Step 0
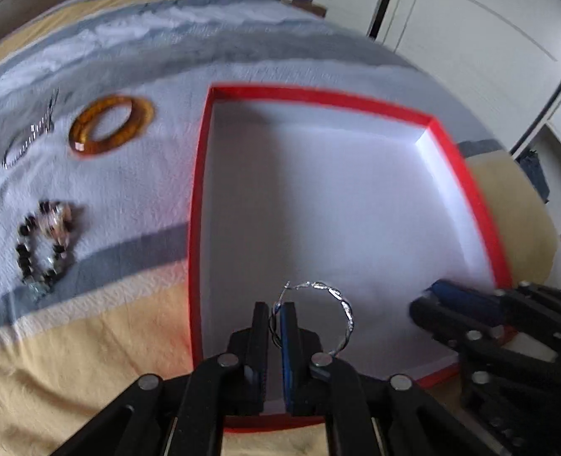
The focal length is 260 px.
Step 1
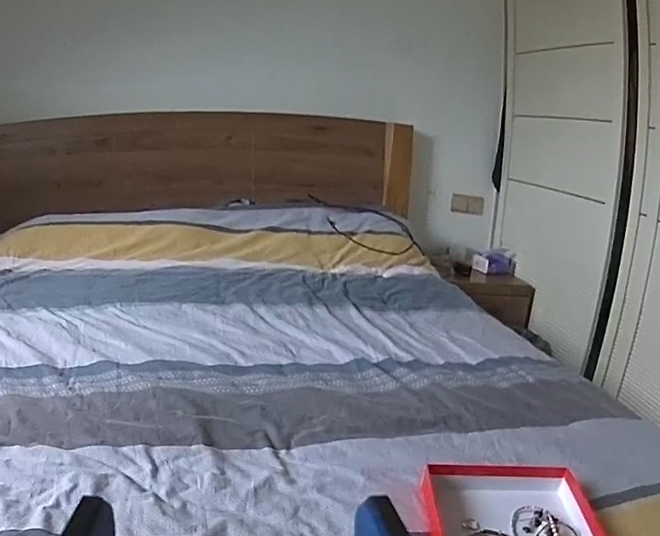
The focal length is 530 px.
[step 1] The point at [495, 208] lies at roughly 94.2 in from the camera.
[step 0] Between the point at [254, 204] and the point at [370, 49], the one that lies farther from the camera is the point at [370, 49].
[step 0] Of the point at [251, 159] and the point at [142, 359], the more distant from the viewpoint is the point at [251, 159].
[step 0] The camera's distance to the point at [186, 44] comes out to 11.0 in.
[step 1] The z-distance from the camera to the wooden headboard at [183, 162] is 76.4 in.
